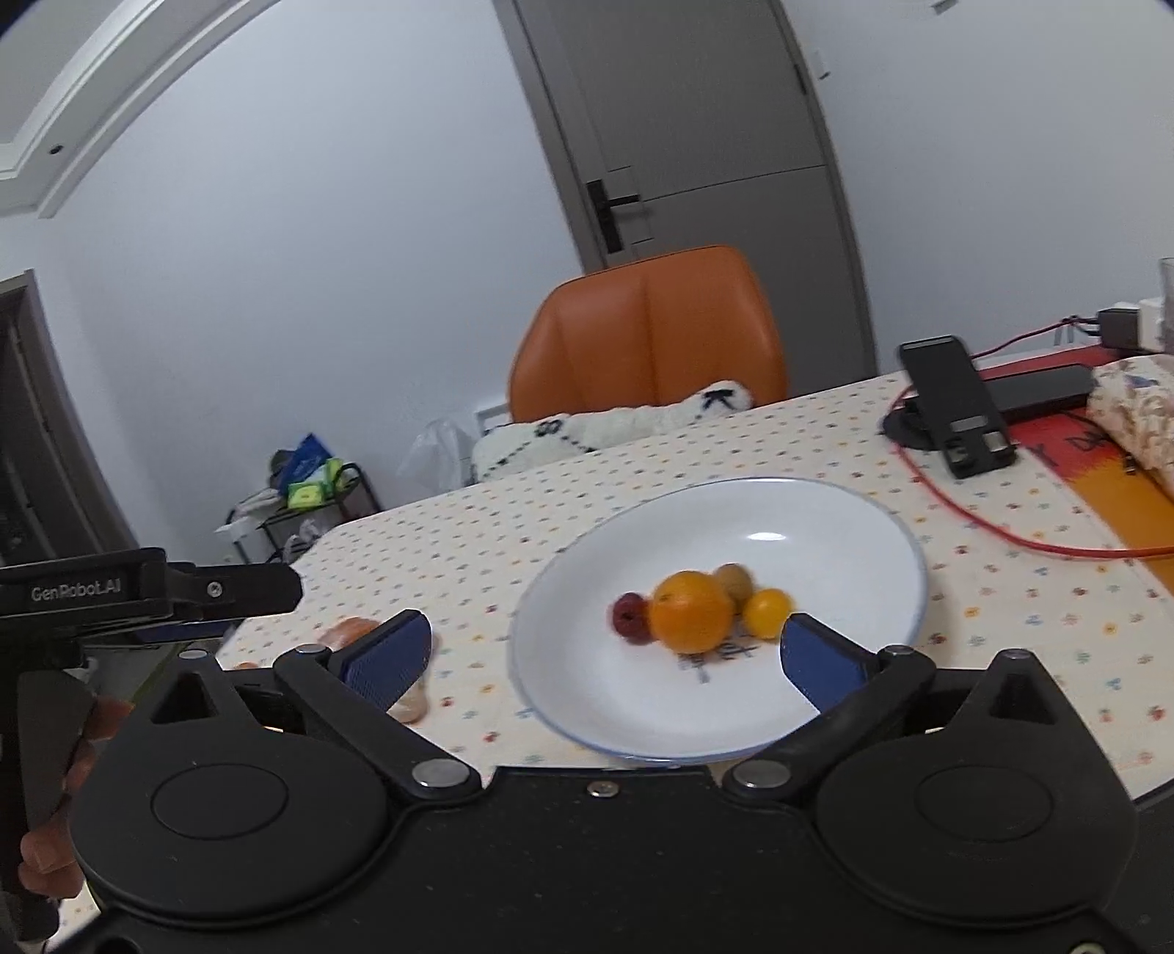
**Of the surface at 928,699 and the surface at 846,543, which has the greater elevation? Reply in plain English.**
The surface at 928,699 is higher.

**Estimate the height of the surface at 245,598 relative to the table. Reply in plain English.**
Its height is 14.0 centimetres.

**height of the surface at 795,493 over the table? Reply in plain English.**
Its height is 3.7 centimetres.

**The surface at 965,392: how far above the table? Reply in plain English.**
It's 4.2 centimetres up.

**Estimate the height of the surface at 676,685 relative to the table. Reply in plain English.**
It's 0.0 centimetres up.

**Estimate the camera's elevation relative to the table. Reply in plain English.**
The camera is at 20.3 centimetres.

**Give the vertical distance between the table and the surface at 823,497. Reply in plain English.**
It's 3.7 centimetres up.

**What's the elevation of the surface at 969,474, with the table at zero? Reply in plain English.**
It's 0.0 centimetres up.

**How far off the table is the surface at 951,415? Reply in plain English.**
Its height is 3.3 centimetres.

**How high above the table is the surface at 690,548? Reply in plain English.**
Its height is 1.5 centimetres.

